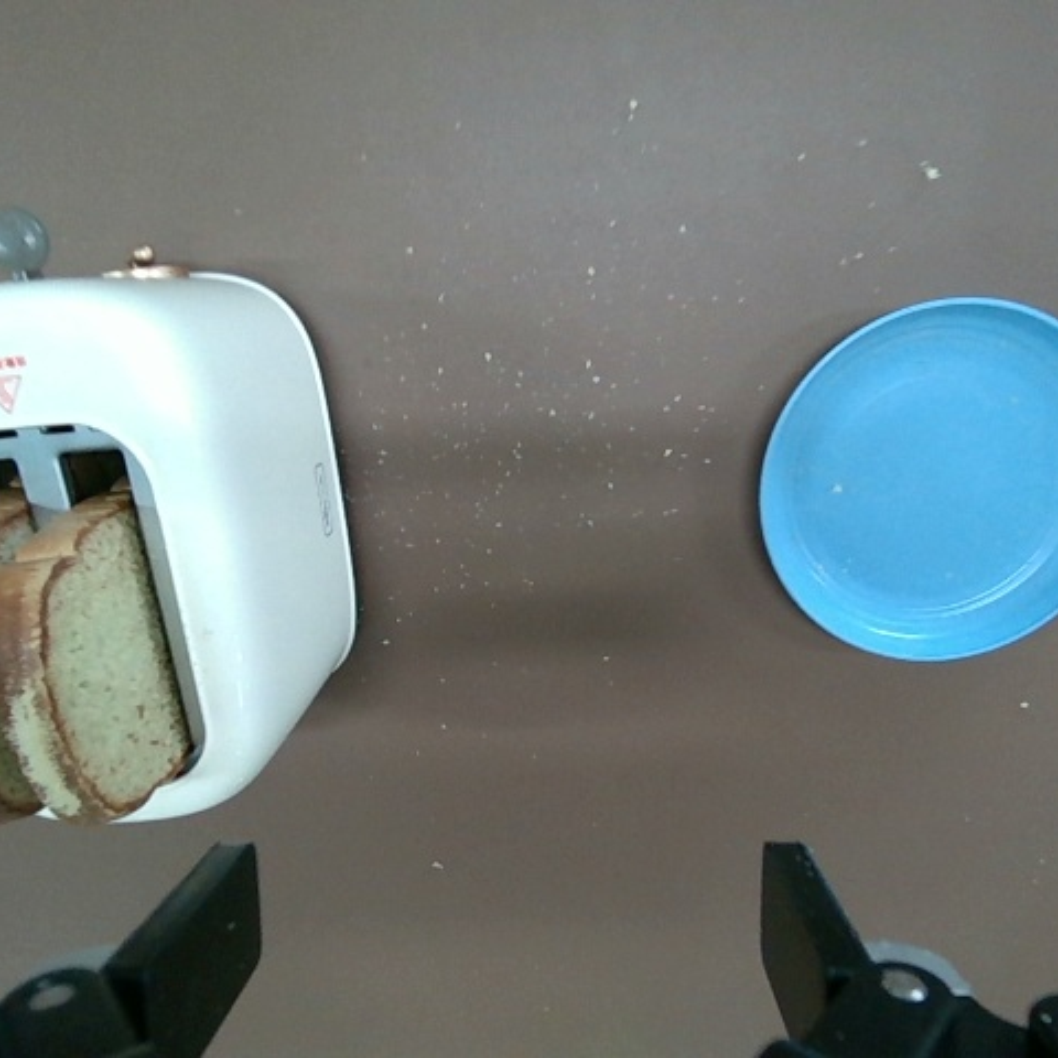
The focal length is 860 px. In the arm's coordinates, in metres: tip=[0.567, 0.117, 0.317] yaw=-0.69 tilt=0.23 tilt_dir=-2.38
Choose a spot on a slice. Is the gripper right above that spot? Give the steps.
Slice: pixel (71, 627)
Spot straight below the gripper: (563, 468)
Error right in the picture: about -0.157 m
Error up in the picture: about -0.001 m
Picture right, in the arm's axes = (cos(yaw), sin(yaw)) = (cos(-0.69), sin(-0.69)) = (0.771, -0.637)
Picture up, in the arm's axes = (-sin(yaw), cos(yaw)) = (0.637, 0.771)
Move = error right * picture right + error up * picture up = -0.157 * (0.771, -0.637) + (-0.001) * (0.637, 0.771) = (-0.122, 0.099) m
New position = tip + move = (0.567, 0.117) + (-0.122, 0.099) = (0.445, 0.216) m
Length of the move = sqrt((-0.122)^2 + 0.099^2) = 0.157 m
Lined up (within 0.02 m)? 0.157 >= 0.02, so no
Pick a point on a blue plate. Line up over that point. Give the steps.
Blue plate: pixel (948, 474)
Spot straight below the gripper: (563, 468)
Error right in the picture: about 0.210 m
Error up in the picture: about -0.005 m
Picture right, in the arm's axes = (cos(yaw), sin(yaw)) = (cos(-0.69), sin(-0.69)) = (0.771, -0.637)
Picture up, in the arm's axes = (-sin(yaw), cos(yaw)) = (0.637, 0.771)
Move = error right * picture right + error up * picture up = 0.210 * (0.771, -0.637) + (-0.005) * (0.637, 0.771) = (0.159, -0.138) m
New position = tip + move = (0.567, 0.117) + (0.159, -0.138) = (0.726, -0.021) m
Length of the move = sqrt(0.159^2 + (-0.138)^2) = 0.211 m
Lined up before moving (within 0.02 m)? 0.211 >= 0.02, so no
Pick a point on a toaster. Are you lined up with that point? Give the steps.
Toaster: pixel (159, 375)
Spot straight below the gripper: (563, 468)
Error right in the picture: about -0.139 m
Error up in the picture: about 0.074 m
Picture right, in the arm's axes = (cos(yaw), sin(yaw)) = (cos(-0.69), sin(-0.69)) = (0.771, -0.637)
Picture up, in the arm's axes = (-sin(yaw), cos(yaw)) = (0.637, 0.771)
Move = error right * picture right + error up * picture up = -0.139 * (0.771, -0.637) + 0.074 * (0.637, 0.771) = (-0.060, 0.146) m
New position = tip + move = (0.567, 0.117) + (-0.060, 0.146) = (0.507, 0.263) m
Length of the move = sqrt((-0.060)^2 + 0.146^2) = 0.158 m
Lined up (within 0.02 m)? 0.158 >= 0.02, so no
